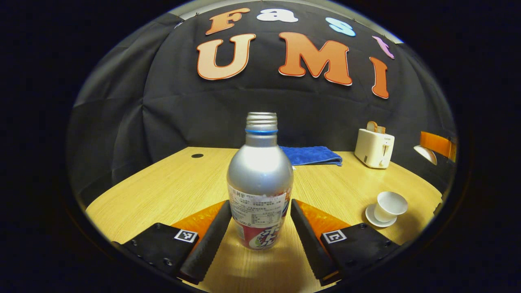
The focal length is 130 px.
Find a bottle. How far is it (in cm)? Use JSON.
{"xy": [259, 177], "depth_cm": 8.5}
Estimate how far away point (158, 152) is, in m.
0.497
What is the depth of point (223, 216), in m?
0.109
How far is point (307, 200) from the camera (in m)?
0.217
